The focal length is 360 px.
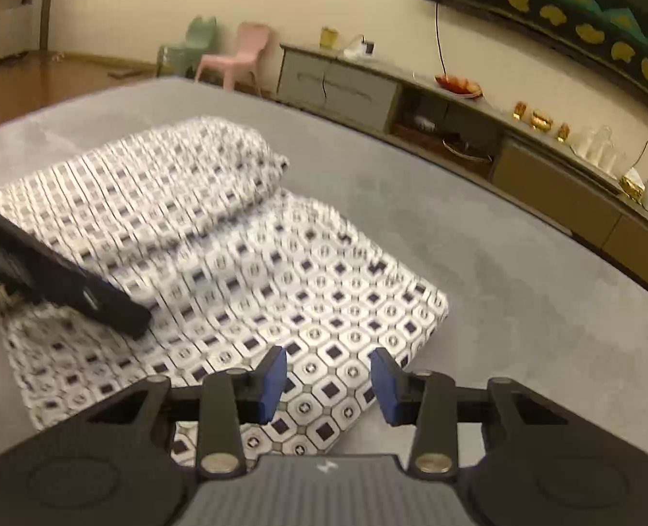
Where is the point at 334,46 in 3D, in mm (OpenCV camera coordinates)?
(50, -1166, 1690)

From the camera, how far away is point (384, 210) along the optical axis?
357 mm

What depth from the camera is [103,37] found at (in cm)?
245.9

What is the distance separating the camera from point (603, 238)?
1.140m

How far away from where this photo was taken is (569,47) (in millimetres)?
1050

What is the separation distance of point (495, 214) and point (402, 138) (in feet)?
3.802

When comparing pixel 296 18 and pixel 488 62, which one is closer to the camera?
pixel 488 62

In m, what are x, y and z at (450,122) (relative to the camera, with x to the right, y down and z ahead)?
(0.571, -0.644, 1.480)

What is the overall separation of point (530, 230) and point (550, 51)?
140.1cm

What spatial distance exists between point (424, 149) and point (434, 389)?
149.2cm

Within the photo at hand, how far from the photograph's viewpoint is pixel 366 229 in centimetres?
32.3

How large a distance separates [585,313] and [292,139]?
40.3 centimetres

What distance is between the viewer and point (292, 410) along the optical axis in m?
0.166

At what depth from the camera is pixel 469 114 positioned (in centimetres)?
142.4

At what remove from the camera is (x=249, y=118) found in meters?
0.484

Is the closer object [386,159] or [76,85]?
[386,159]

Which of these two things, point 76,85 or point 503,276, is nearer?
point 503,276

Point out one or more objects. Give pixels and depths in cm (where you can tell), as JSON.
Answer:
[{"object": "green chair", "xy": [196, 38], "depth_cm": 197.4}, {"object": "garment", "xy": [302, 260]}, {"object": "pink chair", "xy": [239, 53], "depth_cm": 191.5}, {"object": "dark wall hanging", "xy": [567, 19], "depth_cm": 97.8}, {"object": "long low sideboard", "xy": [471, 130], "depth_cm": 145.1}]
